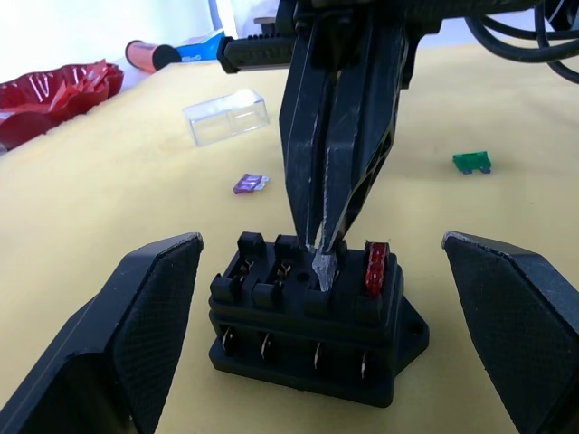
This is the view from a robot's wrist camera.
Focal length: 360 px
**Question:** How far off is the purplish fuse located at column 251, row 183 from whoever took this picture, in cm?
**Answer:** 23.0 cm

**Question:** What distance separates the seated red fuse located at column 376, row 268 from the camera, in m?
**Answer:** 0.107 m

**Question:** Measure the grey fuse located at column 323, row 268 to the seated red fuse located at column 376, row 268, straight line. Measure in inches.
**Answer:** 0.6 in

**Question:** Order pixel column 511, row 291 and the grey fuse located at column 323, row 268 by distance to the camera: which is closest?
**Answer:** pixel column 511, row 291

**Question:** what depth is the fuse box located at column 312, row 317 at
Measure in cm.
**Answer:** 10.9 cm

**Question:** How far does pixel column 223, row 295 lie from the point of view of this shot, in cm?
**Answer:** 12.0 cm

